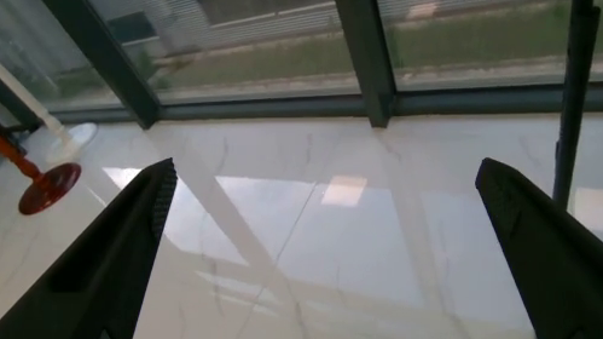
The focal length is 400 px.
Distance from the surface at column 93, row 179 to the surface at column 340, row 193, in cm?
Approximately 168.4 centimetres.
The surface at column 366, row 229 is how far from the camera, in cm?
About 135.3 centimetres.
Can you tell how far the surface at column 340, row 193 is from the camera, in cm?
Close to 151.0 centimetres.
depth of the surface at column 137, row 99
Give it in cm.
About 247.9 centimetres from the camera.
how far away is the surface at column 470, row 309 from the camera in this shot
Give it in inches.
I'd estimate 41.5 inches.
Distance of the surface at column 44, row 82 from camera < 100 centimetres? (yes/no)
No.
